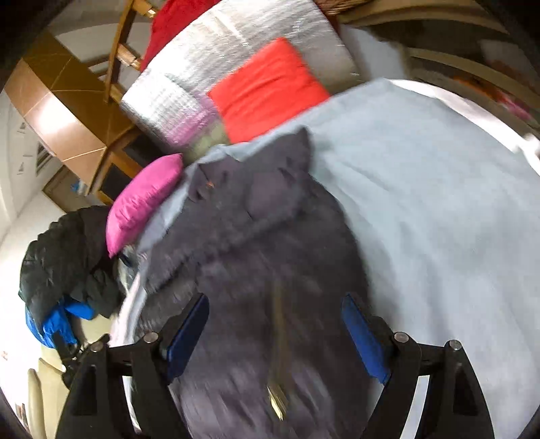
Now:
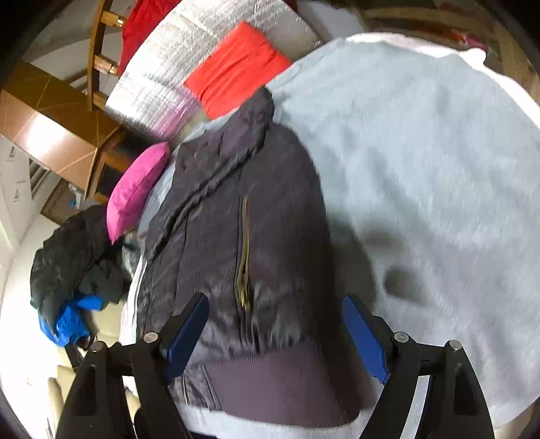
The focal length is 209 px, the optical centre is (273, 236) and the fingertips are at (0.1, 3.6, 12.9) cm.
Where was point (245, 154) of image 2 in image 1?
[281, 221]
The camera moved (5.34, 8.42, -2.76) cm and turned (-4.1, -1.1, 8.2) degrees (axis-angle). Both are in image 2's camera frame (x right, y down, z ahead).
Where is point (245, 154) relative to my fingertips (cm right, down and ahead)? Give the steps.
In image 1: (281, 221)
Lens distortion: too large to triangulate
Depth ≈ 31.7 cm
Right of the camera ≈ -4.5 cm
Down from the camera ≈ -13.3 cm
Offset = (right, down, depth) - fingertips = (-4.5, -13.3, 31.7) - (0.1, 3.6, 12.9) = (-4.6, -16.9, 18.8) cm
Between the fingers? no
